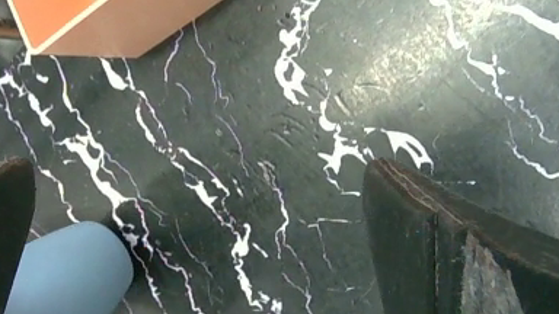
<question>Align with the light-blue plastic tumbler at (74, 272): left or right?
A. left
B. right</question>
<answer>A.</answer>
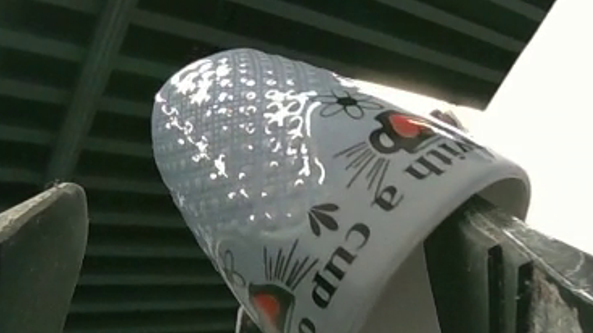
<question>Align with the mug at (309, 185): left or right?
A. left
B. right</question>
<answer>B.</answer>
